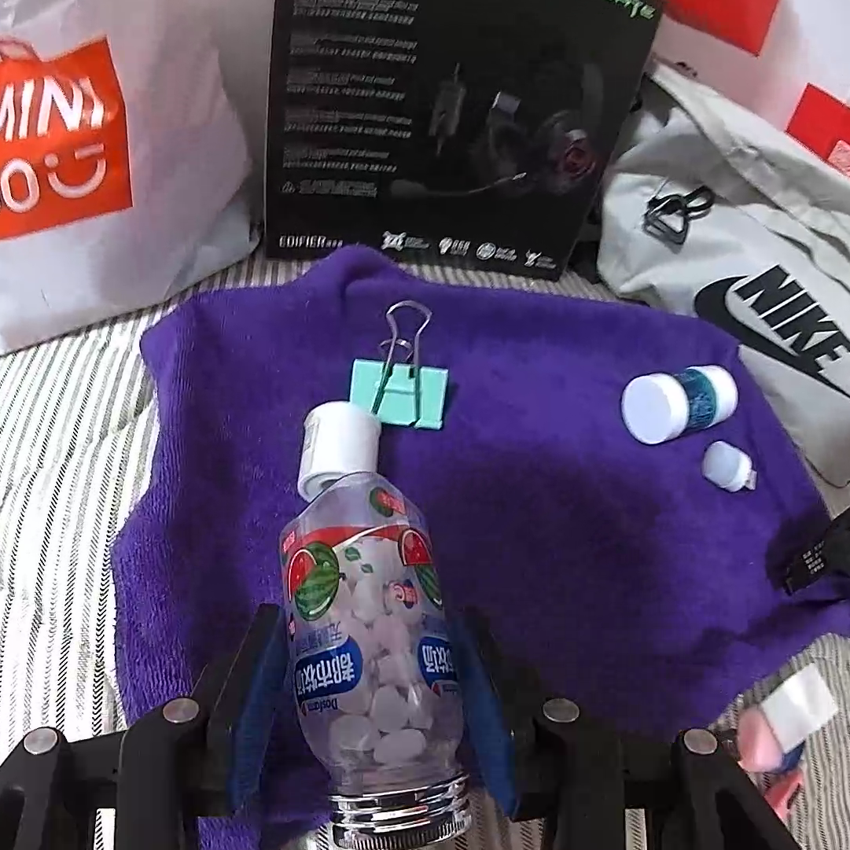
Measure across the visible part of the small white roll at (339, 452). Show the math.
Physical span ~ 2.8 cm
Opposite edges: (302, 448), (377, 456)
Apparent span = sqrt((377 - 302)**2 + (456 - 448)**2) = 75 px
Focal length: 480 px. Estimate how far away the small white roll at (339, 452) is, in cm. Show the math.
Distance from the camera = focal length * physical span / apparent span = 480 * 2.8 / 75 = 17.9 cm
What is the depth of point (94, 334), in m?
0.235
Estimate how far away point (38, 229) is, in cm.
15.1
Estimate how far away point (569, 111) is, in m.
0.195
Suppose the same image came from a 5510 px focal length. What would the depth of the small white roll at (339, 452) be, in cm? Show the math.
Distance from the camera = focal length * physical span / apparent span = 5510 * 2.8 / 75 = 205.7 cm
